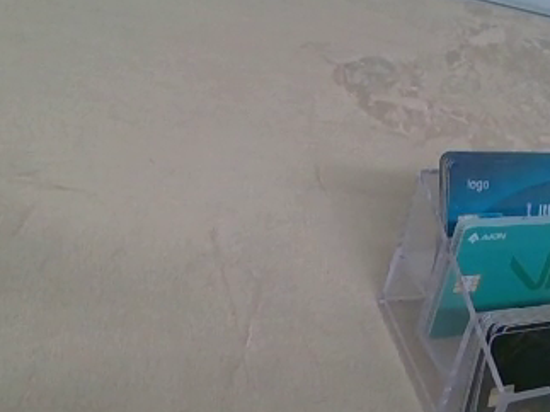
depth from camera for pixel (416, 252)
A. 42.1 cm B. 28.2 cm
B
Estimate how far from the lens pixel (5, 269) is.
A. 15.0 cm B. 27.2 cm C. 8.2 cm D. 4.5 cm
B
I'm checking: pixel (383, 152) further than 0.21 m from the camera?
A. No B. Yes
B
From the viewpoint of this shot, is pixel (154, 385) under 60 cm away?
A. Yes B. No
A
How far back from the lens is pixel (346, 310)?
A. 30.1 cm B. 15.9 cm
A
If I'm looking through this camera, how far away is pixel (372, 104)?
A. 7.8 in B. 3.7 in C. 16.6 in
C
